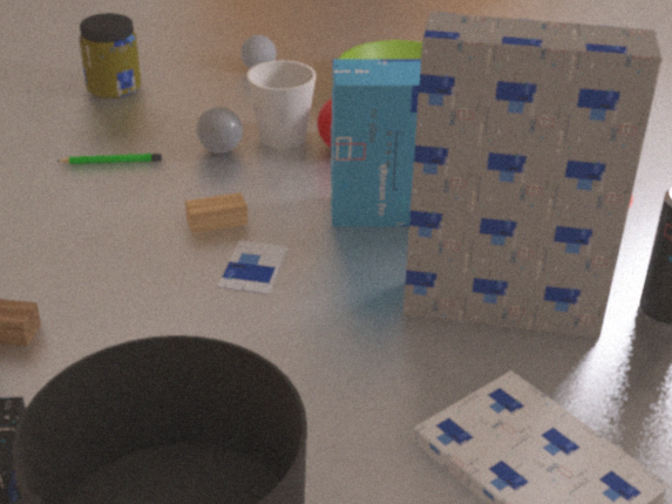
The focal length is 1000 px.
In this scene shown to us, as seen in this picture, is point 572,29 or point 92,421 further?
point 572,29

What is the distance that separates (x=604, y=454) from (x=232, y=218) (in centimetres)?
48.4

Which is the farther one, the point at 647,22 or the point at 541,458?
the point at 647,22

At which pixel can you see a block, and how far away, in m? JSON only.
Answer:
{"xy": [11, 322], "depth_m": 0.921}

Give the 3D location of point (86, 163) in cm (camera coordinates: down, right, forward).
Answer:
(-10.7, -30.2, 121.5)

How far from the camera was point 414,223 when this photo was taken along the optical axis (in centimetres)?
92.2

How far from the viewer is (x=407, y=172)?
1075mm

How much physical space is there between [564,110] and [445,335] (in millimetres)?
248

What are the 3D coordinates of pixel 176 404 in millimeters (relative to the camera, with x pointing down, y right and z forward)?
(123, -129, 807)

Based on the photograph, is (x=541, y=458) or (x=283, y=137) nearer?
(x=541, y=458)

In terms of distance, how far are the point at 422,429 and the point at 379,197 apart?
0.33 m

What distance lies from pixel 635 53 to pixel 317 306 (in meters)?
0.38

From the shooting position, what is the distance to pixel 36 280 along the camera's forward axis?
1.02 m

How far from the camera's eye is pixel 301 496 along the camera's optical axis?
70.3 cm

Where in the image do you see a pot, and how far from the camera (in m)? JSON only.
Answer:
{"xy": [150, 463], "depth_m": 0.812}

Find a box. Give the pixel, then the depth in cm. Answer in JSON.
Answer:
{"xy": [373, 141], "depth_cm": 105.1}

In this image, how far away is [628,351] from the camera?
945 millimetres

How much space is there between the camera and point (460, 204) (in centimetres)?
90.3

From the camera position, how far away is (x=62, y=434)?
0.75 meters

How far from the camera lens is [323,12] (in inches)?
64.30
